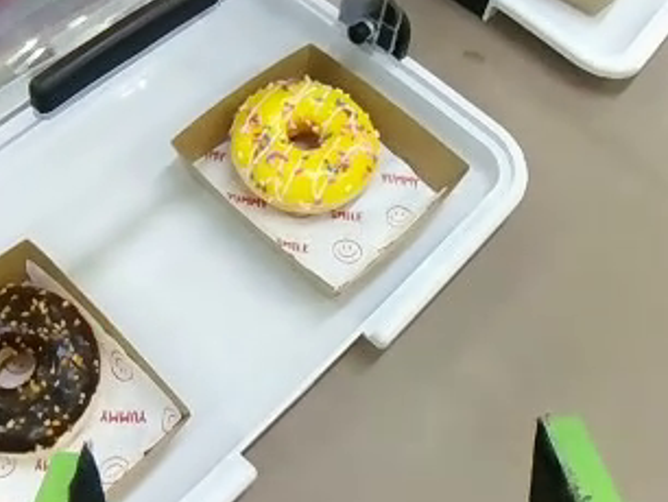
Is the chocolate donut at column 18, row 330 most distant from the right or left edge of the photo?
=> Right
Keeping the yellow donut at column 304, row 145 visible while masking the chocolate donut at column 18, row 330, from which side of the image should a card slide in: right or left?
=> Left
